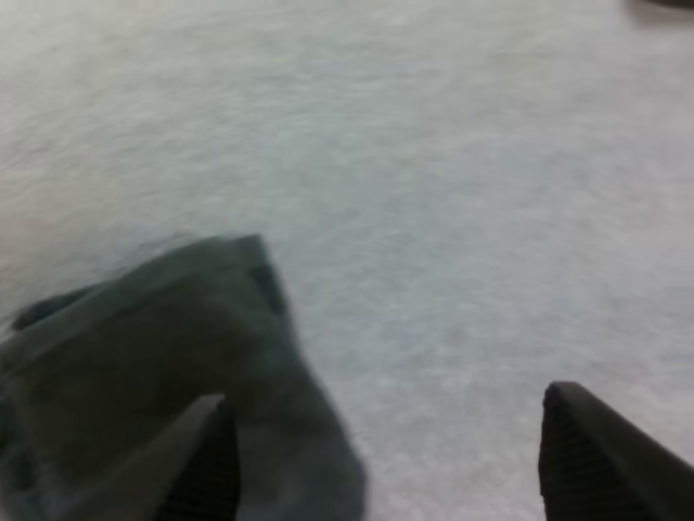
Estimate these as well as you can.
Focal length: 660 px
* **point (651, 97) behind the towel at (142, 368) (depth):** 4.1 inches.
